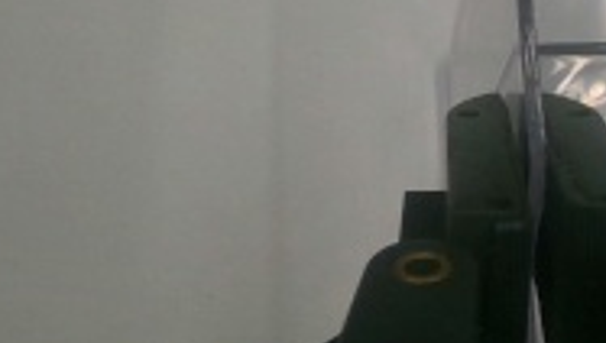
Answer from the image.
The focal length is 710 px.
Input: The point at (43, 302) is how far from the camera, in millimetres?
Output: About 192 millimetres.
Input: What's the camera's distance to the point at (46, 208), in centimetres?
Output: About 19.8 centimetres.
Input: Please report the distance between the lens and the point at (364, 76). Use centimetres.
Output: About 19.6 centimetres.
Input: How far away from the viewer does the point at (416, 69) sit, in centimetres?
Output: About 19.5 centimetres.
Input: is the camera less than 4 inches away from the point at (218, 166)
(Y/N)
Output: N.
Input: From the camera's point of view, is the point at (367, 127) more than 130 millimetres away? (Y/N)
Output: Y.
